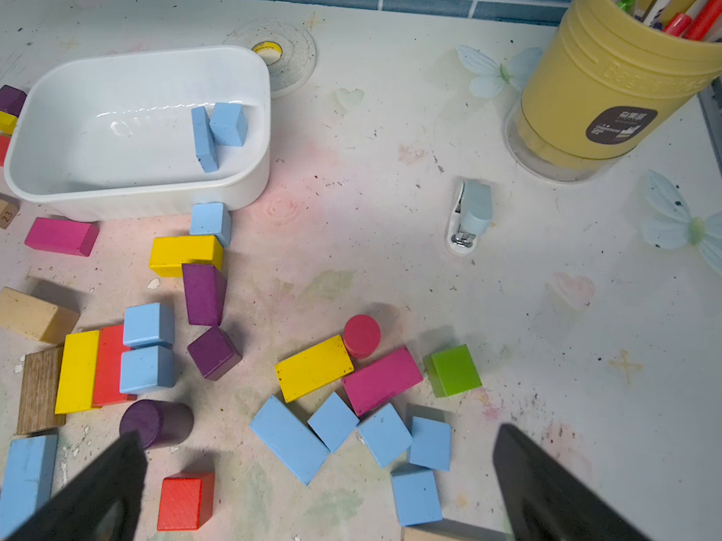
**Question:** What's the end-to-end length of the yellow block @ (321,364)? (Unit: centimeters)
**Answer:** 6.0 centimeters

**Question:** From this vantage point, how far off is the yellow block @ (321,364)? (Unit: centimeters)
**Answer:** 29.1 centimeters

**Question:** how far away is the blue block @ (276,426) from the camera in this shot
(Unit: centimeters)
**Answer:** 27.4 centimeters

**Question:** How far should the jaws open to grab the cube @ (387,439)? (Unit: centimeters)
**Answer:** 3.0 centimeters

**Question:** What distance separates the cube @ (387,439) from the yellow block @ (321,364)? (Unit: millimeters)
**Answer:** 70 millimeters

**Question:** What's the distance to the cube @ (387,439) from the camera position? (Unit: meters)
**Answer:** 0.256 meters

